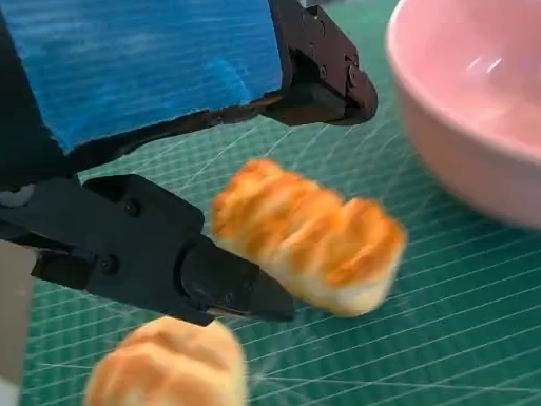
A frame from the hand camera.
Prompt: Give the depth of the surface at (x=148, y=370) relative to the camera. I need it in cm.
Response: 17.1 cm.

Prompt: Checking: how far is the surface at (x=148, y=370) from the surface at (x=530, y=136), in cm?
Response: 27.5 cm.

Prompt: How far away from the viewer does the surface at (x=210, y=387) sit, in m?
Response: 0.169 m.

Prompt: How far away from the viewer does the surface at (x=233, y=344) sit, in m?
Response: 0.190 m.

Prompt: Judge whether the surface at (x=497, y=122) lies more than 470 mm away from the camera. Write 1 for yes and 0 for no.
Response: 0

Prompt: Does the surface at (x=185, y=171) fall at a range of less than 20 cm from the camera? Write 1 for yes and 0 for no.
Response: 0

